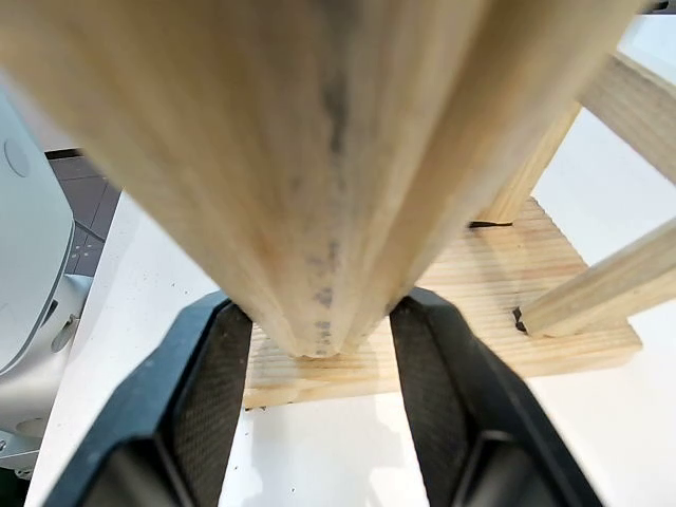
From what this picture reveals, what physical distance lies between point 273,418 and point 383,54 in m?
0.18

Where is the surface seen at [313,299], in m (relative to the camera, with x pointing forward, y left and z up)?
(0.072, 0.004, -0.006)

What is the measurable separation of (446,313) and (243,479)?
0.15 m

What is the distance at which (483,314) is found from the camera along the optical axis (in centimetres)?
19.1

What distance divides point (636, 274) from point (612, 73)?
0.10 metres

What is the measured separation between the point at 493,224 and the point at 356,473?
0.619 feet

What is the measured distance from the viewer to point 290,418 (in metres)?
0.18

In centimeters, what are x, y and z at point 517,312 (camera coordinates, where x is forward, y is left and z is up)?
(19.2, -11.0, -2.4)

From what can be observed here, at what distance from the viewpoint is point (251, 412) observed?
7.15 inches

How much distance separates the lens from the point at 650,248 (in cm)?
12.4

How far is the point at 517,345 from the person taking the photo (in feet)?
0.59

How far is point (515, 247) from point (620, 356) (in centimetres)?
8.6

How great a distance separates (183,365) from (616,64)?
0.716 feet

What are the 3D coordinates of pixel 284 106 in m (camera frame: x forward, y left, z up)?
(0.035, 0.005, 0.018)

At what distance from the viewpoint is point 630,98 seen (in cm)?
14.5

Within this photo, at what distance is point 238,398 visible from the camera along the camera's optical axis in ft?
0.28

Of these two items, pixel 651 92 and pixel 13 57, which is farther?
pixel 651 92

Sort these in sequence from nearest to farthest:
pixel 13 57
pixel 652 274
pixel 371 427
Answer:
pixel 13 57
pixel 652 274
pixel 371 427

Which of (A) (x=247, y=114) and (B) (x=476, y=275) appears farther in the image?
(B) (x=476, y=275)

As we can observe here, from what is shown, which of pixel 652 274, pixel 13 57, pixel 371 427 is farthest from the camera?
pixel 371 427

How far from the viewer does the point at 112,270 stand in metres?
0.25

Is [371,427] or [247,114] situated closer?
[247,114]

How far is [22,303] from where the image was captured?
171 millimetres
